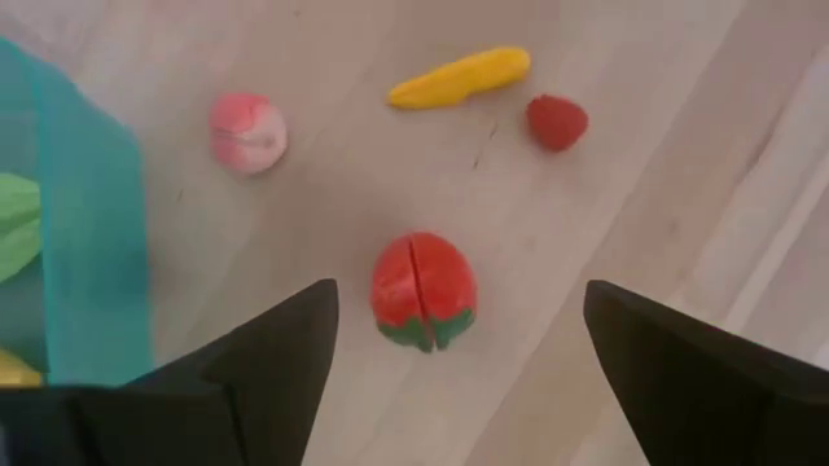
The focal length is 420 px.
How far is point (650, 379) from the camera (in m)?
0.074
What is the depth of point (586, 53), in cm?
20.0
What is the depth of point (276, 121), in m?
0.163
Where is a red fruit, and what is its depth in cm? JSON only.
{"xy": [557, 117], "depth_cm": 18.3}
